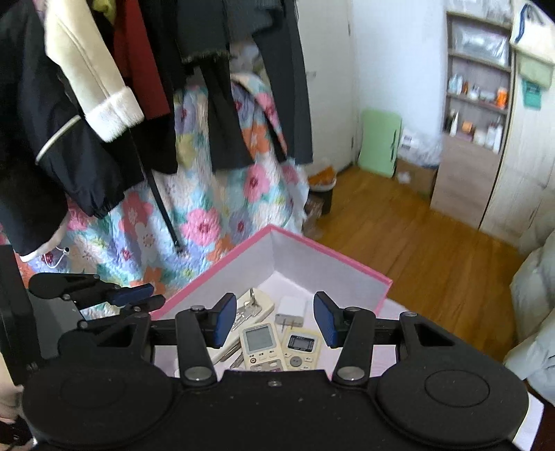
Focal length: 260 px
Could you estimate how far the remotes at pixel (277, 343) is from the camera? Roughly 32.4 cm.
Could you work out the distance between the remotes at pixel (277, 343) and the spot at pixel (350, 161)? About 235.6 cm.
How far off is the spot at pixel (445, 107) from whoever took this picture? 135.1 cm from the camera.
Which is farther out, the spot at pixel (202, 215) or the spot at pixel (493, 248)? The spot at pixel (493, 248), it's more distant.
